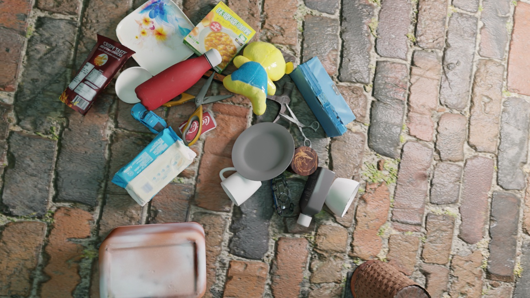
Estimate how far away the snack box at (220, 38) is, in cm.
105.8
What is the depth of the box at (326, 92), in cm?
110.4
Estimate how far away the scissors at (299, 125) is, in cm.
110.7
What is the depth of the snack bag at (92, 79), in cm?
97.6
